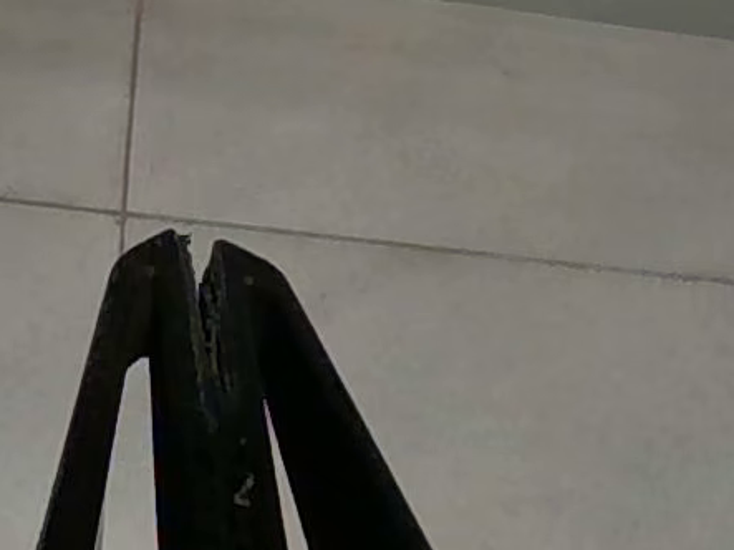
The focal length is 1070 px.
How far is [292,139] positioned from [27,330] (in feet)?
0.87

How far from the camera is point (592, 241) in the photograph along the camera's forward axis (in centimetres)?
91.2

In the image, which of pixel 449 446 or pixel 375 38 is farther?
pixel 375 38

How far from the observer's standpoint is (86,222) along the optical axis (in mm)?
783

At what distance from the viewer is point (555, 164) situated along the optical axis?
0.93 m

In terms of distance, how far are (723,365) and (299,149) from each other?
0.36 meters

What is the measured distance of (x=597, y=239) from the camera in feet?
3.00

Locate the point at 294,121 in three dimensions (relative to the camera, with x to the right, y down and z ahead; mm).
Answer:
(-61, -123, 872)

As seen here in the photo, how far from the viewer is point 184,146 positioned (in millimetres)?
834

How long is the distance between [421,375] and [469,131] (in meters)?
0.22

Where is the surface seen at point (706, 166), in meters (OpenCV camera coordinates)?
(0.270, -0.089, 0.976)

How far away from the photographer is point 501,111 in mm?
934

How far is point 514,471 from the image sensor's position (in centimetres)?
81.5

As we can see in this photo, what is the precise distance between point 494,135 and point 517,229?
84 millimetres

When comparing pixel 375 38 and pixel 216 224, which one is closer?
pixel 216 224

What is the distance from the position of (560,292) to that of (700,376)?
0.399 ft

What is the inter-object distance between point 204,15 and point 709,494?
535mm

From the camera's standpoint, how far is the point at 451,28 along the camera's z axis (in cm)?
95.4

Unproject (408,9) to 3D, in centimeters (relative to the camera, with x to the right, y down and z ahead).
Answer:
(3.0, -22.6, 94.9)

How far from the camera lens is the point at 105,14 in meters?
0.86
